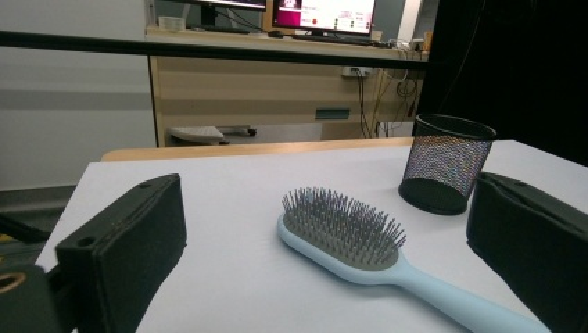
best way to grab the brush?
Close the jaws across the handle and stay clear of the bristles.
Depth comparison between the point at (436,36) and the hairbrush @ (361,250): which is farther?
The point at (436,36).
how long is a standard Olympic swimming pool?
50 metres
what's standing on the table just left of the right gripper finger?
It's a black mesh cup, like a pencil holder.
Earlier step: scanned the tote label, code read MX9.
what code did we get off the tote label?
The tote label code was MX9.
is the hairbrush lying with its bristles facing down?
No, the bristles are facing up.
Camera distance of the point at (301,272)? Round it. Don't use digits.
Ten inches.
